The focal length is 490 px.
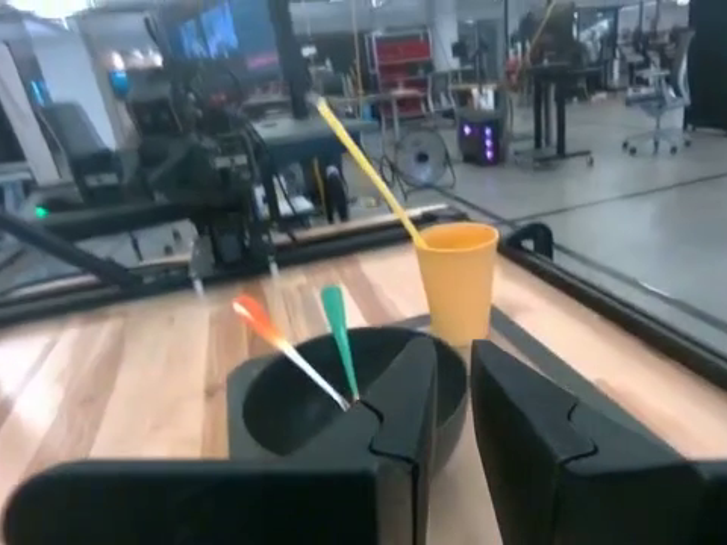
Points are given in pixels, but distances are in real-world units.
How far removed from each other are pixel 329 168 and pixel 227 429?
1.20 m

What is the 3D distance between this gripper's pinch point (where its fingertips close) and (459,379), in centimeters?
21.8

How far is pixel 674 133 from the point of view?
4.88 m

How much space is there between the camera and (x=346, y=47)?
16.295 feet

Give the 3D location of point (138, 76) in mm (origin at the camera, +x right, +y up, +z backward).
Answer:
(-239, 210, -545)

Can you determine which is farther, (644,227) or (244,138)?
(644,227)

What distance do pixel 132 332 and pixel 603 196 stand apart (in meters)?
3.81

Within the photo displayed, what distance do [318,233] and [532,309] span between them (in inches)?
15.98

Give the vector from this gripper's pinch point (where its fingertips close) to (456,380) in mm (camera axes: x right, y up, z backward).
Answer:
(42, -52, -212)

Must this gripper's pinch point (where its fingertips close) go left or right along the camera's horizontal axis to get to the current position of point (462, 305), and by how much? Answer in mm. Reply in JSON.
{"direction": "right", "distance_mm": 73}

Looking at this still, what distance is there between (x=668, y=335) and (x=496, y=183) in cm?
422.0

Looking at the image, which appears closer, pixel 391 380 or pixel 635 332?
pixel 391 380

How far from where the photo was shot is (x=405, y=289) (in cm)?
61.7

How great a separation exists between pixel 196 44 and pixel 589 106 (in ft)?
20.50

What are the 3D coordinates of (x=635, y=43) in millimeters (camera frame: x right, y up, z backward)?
(2860, 2418, -4910)

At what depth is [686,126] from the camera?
5046mm

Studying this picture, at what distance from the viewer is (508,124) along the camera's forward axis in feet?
16.39

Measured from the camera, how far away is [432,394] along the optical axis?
0.259ft

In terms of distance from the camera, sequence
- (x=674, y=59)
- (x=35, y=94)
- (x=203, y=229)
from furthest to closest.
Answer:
(x=674, y=59) > (x=35, y=94) > (x=203, y=229)

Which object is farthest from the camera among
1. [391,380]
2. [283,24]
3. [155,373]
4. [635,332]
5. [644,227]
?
[644,227]

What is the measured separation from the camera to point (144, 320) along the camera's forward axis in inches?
24.94

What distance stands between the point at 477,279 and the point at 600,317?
6.06 inches

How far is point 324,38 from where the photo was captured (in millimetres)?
4959

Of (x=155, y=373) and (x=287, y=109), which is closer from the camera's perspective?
(x=155, y=373)

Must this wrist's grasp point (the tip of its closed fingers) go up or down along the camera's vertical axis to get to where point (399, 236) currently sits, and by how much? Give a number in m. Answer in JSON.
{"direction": "up", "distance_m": 0.075}

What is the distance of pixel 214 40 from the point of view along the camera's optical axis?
106.8cm

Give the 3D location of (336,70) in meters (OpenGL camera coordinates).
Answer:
(-0.260, 2.060, -5.044)
